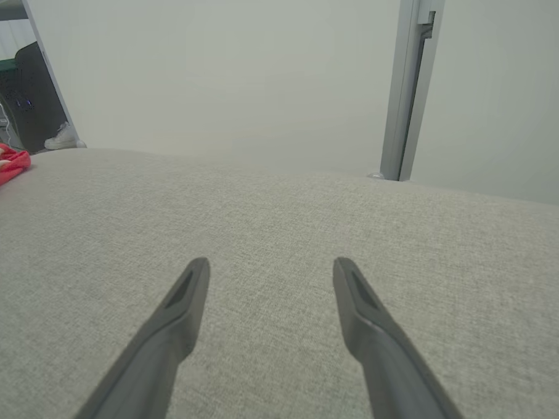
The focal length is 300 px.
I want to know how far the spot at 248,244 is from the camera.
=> Approximately 19.2 centimetres.
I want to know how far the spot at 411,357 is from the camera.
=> Approximately 6.7 centimetres.
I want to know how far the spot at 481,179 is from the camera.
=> Approximately 52.7 centimetres.
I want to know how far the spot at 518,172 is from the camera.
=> Approximately 49.9 centimetres.
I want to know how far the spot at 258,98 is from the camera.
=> Approximately 65.8 centimetres.
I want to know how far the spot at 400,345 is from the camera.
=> Approximately 6.9 centimetres.
